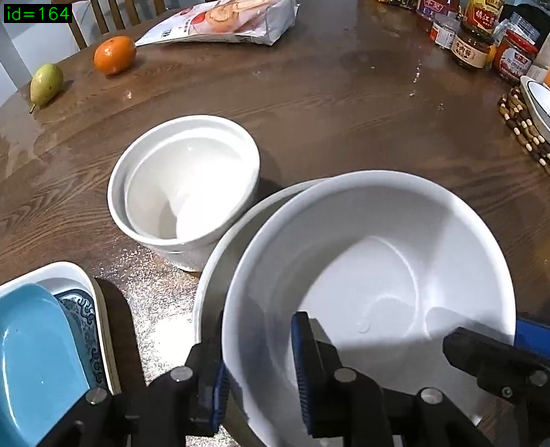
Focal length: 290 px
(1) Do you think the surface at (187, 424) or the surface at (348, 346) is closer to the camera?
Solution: The surface at (187, 424).
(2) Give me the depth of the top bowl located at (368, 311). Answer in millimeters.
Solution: About 129 millimeters.
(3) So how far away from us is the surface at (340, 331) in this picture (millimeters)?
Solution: About 127 millimeters.
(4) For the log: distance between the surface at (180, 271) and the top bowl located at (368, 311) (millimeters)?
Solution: About 119 millimeters.
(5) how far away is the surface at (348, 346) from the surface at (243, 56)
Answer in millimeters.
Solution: About 330 millimeters.
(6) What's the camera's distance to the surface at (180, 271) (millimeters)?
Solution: About 178 millimeters.
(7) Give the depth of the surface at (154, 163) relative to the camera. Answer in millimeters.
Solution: About 163 millimeters.
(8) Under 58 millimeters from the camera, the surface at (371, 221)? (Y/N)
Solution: N.
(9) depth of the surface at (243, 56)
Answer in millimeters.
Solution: About 308 millimeters.
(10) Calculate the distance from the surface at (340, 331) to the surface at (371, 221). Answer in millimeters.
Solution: About 54 millimeters.
